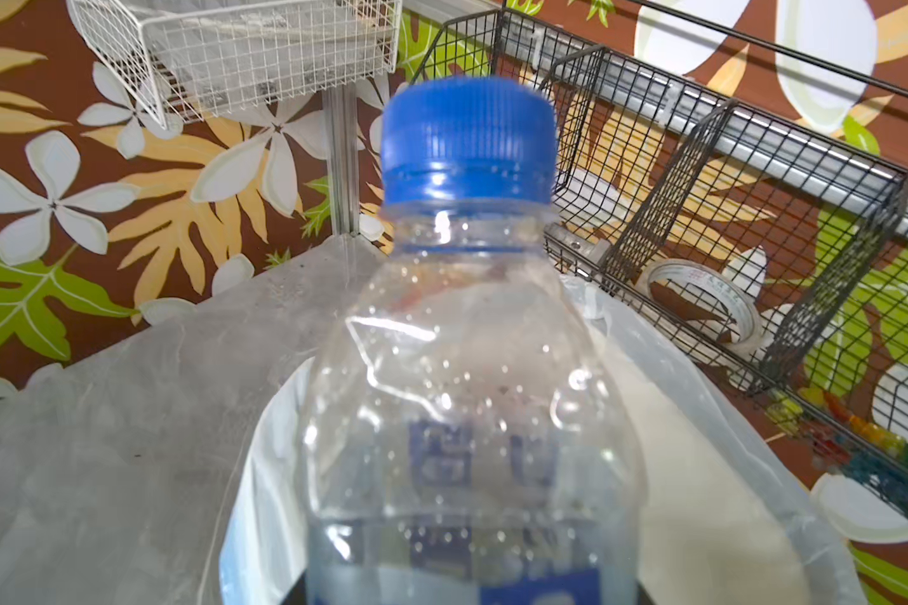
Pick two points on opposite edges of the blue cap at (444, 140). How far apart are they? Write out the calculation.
Real size: about 3.4 cm
Edge pixels: (382, 142), (555, 139)
Size in pixels = sqrt((555 - 382)^2 + (142 - 139)^2) = 173 px
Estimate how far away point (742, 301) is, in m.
0.337
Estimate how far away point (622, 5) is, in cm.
35.9
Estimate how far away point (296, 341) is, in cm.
60.4
